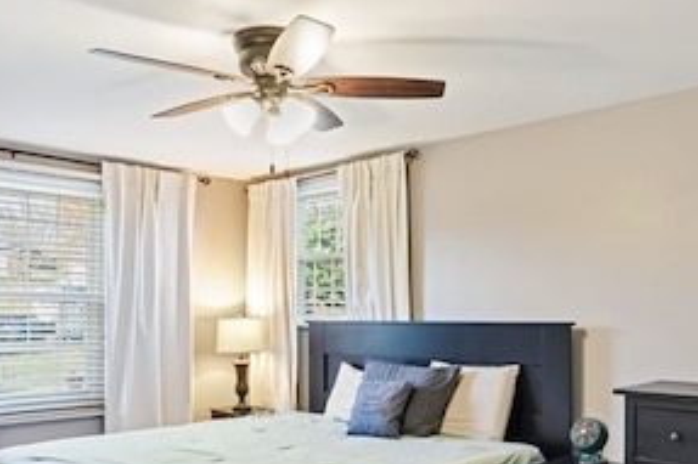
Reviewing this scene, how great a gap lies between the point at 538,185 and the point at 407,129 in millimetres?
860

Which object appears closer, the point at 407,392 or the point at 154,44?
the point at 154,44

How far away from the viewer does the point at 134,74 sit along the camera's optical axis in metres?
3.53

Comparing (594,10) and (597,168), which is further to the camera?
(597,168)

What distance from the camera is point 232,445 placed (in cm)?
374

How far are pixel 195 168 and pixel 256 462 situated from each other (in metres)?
2.87

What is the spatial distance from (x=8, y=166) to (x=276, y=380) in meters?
2.34

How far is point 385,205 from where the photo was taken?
493 cm

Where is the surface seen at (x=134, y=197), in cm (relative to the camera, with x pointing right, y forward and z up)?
(-150, 538, 21)

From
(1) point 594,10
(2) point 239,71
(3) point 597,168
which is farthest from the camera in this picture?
(3) point 597,168

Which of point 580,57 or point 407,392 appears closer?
point 580,57

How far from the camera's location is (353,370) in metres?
4.76

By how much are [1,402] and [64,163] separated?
1632 mm

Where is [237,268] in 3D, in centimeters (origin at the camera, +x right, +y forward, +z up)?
(-89, 603, -32)

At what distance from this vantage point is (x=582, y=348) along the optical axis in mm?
3862

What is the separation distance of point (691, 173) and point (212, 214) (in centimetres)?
366

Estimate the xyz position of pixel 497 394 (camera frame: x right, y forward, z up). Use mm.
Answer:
(834, 3922, -915)

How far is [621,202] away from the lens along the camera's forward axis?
3798mm

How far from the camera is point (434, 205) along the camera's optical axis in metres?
4.75

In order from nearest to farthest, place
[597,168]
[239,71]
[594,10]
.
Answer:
[594,10]
[239,71]
[597,168]

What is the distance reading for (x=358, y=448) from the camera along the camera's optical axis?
11.9 ft

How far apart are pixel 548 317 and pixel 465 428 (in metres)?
0.79

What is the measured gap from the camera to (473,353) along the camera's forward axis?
429 centimetres
